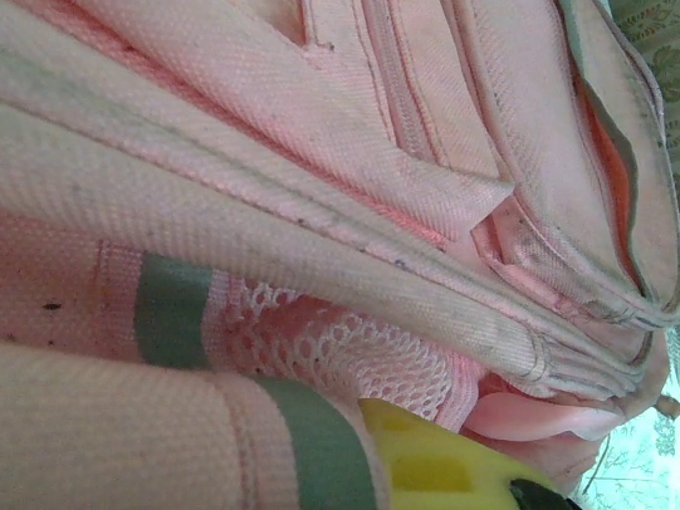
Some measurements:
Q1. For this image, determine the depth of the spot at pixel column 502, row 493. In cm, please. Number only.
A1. 6.1

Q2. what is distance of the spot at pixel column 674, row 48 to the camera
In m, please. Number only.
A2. 0.571

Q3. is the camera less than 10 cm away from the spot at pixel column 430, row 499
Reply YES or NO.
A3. YES.

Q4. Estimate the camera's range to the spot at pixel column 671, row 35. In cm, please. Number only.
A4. 57.1

